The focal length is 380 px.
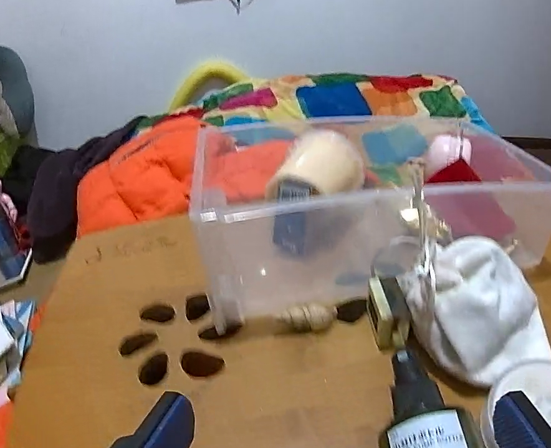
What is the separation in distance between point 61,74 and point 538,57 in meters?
2.46

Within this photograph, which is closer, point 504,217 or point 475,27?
point 504,217

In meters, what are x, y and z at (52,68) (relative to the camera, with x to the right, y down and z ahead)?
(-1.039, -0.741, 1.435)

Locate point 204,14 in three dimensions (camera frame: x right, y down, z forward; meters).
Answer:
(-0.340, -0.906, 1.462)

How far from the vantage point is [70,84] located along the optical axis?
1.50m

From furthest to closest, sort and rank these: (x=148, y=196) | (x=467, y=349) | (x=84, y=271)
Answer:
1. (x=148, y=196)
2. (x=84, y=271)
3. (x=467, y=349)

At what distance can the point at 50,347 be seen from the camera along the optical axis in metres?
0.22

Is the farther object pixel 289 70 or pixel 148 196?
pixel 289 70

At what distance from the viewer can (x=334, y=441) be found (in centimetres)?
15.0

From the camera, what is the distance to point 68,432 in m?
0.16

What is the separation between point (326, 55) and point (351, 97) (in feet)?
3.06

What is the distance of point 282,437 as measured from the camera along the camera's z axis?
0.15m

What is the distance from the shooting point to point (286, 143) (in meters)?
0.33

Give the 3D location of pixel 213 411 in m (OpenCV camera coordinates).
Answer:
(-0.034, 0.090, 0.171)

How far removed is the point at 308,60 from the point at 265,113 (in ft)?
3.13

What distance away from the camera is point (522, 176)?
26.2 centimetres

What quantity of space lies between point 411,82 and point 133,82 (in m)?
1.24

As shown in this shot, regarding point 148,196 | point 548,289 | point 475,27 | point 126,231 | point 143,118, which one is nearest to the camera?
point 548,289

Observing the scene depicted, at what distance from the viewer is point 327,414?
16.3 cm

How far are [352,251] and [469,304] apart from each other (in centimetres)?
7.1

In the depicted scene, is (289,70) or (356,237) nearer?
(356,237)

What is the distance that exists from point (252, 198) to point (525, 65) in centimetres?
215.1

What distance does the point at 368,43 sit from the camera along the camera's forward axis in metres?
1.62
